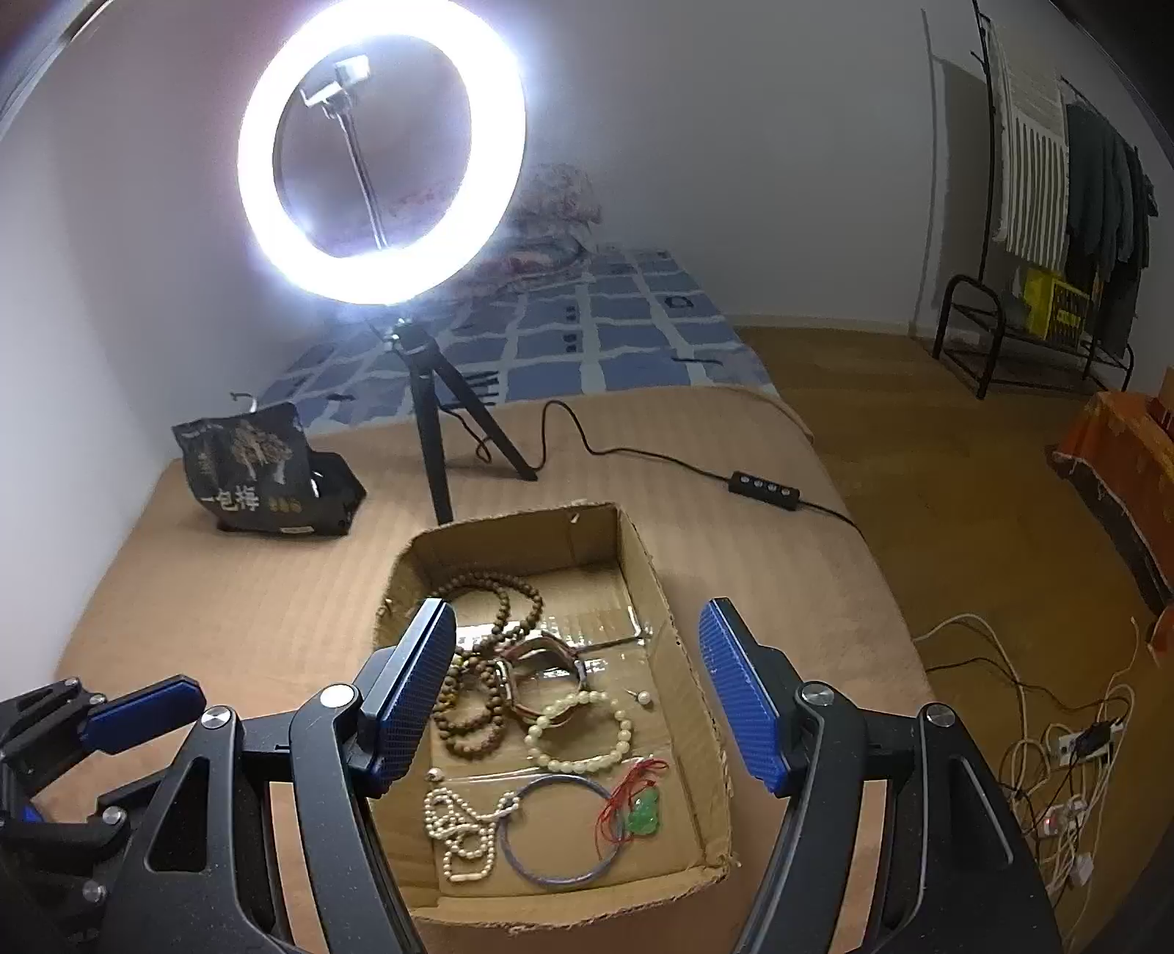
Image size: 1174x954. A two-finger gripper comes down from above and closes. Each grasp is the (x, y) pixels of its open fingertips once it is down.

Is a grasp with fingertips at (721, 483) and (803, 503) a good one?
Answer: Yes

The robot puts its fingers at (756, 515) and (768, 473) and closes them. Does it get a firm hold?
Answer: Yes

